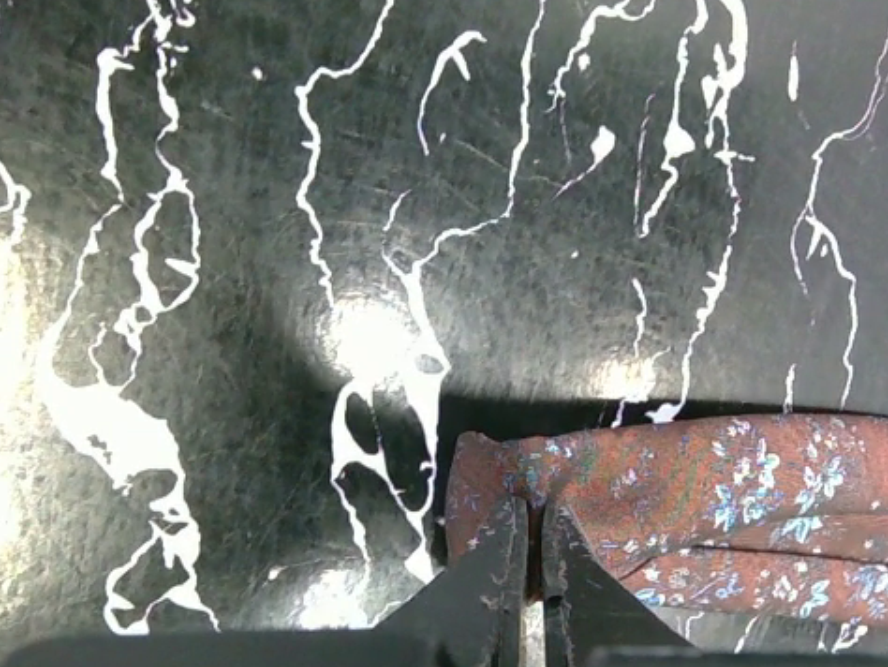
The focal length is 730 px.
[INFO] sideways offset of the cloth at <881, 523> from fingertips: 4.0 in right
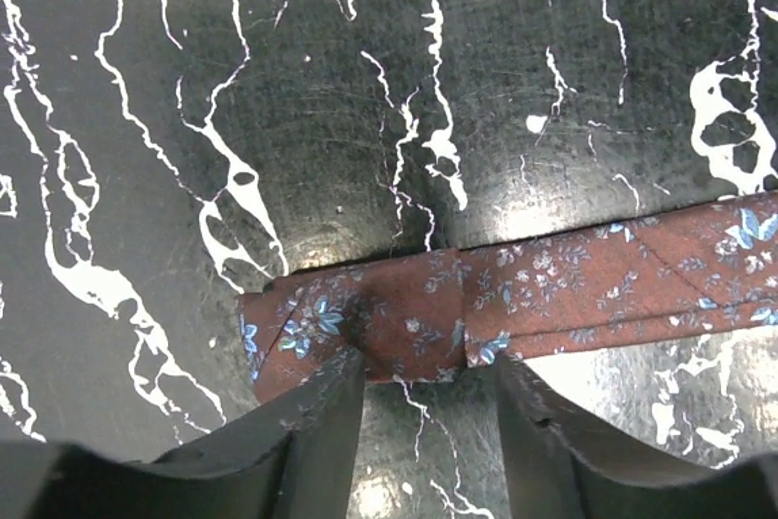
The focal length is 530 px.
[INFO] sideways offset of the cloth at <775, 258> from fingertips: 4.3 in right
